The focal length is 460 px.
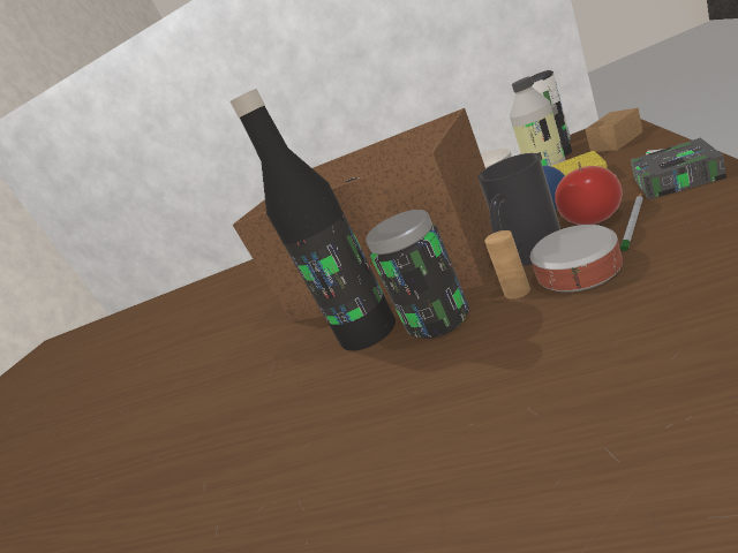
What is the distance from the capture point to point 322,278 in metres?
0.50

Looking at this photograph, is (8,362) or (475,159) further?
(8,362)

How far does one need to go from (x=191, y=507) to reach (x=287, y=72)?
1.01m

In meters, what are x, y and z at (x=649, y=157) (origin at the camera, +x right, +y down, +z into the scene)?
(0.358, -0.152, 0.587)

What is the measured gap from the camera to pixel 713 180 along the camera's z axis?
0.53 m

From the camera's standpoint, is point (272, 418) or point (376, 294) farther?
point (376, 294)

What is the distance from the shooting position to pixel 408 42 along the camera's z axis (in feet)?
3.53

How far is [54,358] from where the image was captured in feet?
3.62

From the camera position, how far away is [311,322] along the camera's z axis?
0.67 m

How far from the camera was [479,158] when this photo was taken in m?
0.65

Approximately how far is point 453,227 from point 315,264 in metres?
0.16

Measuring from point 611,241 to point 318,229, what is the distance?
0.957 feet

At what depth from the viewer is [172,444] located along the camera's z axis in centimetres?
54.2

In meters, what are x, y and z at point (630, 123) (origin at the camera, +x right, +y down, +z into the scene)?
(0.414, -0.242, 0.730)

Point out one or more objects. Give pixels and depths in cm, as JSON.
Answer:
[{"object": "box", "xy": [678, 168], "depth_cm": 53.1}, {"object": "bottle", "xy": [535, 123], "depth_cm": 73.1}, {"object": "pencil", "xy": [631, 224], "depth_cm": 51.3}, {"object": "cylinder", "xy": [507, 264], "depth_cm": 47.9}]

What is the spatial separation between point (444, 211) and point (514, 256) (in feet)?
0.30

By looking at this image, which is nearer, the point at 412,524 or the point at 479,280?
the point at 412,524

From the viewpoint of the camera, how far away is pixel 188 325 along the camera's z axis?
89.1 centimetres
